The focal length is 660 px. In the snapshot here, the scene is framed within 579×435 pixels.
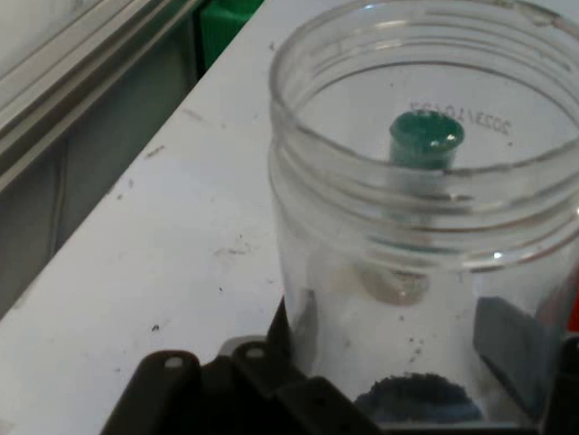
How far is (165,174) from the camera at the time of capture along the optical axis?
475mm

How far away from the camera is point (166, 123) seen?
0.52 metres

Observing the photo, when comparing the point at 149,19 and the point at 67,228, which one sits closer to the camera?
the point at 149,19

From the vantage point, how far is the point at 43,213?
2.465ft

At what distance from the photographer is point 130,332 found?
1.214 ft

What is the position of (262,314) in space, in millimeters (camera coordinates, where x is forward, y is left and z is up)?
(380, 15, -55)

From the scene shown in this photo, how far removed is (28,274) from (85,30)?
0.948 ft

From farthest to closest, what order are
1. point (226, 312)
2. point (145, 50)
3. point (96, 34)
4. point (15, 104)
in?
point (145, 50)
point (96, 34)
point (15, 104)
point (226, 312)

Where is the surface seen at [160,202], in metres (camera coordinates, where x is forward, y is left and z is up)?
(0.452, 0.088, 0.011)

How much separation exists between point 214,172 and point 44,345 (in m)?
0.17

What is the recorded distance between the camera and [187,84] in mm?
1034

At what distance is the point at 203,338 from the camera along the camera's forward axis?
36.7 centimetres

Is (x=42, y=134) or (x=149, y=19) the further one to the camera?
(x=149, y=19)

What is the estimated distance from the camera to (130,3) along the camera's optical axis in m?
0.70

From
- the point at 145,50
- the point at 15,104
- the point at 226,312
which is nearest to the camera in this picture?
the point at 226,312

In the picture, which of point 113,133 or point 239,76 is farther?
point 113,133

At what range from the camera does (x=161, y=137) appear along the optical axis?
1.666 feet

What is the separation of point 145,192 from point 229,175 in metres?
0.06

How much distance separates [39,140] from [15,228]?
0.17 m

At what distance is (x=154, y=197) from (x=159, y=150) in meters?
0.05

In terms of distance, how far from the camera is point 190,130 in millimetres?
514

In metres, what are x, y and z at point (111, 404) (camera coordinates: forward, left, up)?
(0.336, 0.089, -0.094)

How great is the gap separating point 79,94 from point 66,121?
0.03 metres
